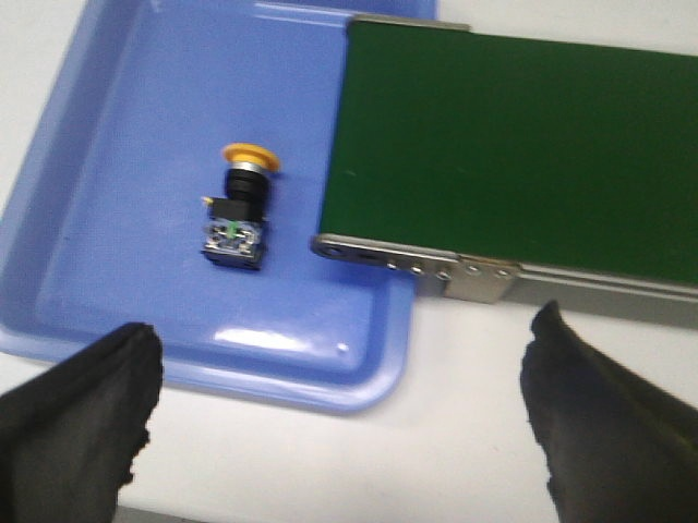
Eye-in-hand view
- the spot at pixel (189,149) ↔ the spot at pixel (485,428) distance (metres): 0.277
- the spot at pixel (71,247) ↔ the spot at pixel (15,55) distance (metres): 0.185
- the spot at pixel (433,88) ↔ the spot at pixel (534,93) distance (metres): 0.061
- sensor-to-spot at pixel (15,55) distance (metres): 0.432
